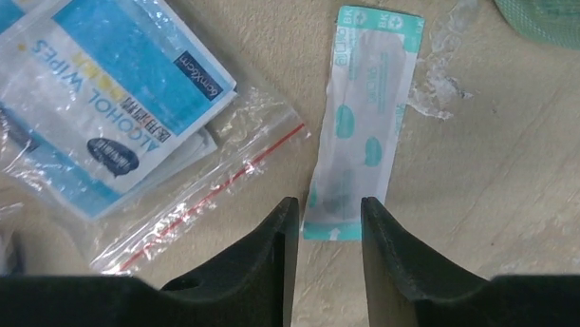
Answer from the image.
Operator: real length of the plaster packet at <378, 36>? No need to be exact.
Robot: About 9 cm
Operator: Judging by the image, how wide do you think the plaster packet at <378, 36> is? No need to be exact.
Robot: About 3 cm
